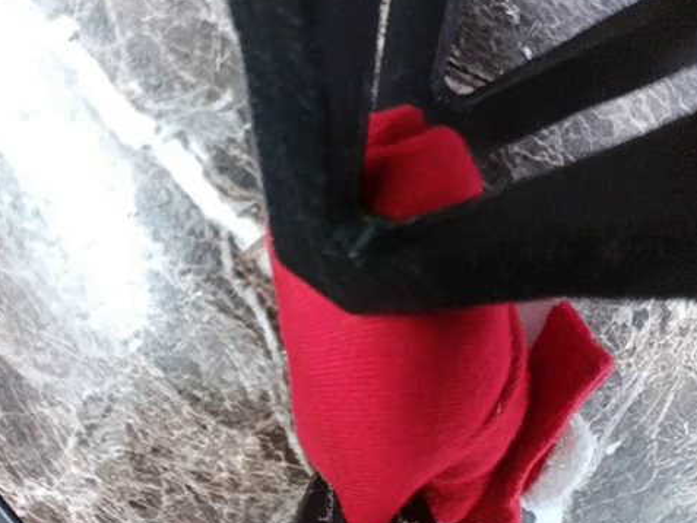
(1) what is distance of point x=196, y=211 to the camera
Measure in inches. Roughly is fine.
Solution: 3 inches
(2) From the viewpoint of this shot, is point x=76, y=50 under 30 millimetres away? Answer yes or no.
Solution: No
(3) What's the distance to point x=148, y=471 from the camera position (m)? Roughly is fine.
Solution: 0.09 metres
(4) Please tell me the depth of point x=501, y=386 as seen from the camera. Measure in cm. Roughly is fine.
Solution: 7 centimetres
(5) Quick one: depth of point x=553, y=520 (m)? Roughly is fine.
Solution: 0.11 metres
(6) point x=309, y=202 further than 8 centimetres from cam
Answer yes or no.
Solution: No
